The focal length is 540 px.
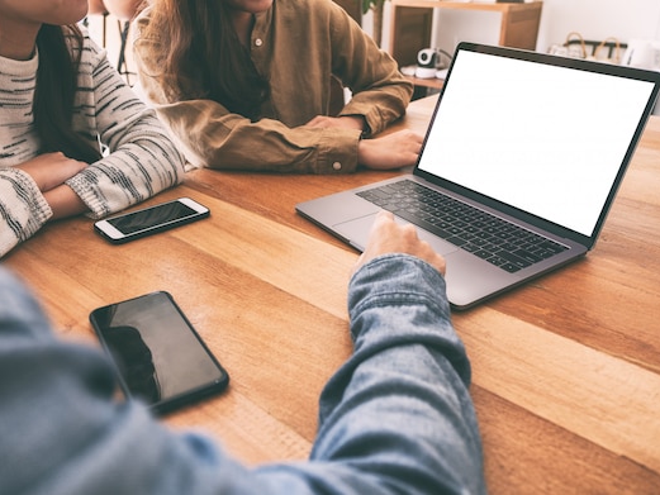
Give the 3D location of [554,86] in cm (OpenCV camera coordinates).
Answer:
(33, -24, 80)

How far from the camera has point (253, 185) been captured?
1.00 m

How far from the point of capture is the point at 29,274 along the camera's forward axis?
0.71 metres

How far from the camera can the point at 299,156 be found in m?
1.04

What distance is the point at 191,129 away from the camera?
43.6 inches

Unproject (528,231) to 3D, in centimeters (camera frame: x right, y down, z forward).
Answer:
(29, -2, 77)

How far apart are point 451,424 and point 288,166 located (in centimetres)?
74

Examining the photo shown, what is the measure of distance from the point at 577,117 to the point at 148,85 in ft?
2.92

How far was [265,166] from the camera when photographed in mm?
1048

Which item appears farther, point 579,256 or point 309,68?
point 309,68

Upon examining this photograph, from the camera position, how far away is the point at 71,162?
0.92 meters

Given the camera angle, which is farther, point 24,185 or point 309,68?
point 309,68

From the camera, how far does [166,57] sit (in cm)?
117

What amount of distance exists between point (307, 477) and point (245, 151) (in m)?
0.82

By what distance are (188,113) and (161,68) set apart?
13 centimetres

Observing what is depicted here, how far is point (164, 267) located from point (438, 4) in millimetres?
2485

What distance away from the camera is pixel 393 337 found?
0.45m

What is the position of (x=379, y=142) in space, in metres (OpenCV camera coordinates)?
(0.10, -0.21, 1.07)

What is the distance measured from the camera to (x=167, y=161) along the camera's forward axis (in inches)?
38.1

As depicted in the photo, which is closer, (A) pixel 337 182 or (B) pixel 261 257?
(B) pixel 261 257

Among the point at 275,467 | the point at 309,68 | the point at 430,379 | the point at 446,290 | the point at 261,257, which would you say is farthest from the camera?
the point at 309,68

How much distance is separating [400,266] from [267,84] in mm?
949

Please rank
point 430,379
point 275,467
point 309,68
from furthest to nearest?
point 309,68 → point 430,379 → point 275,467
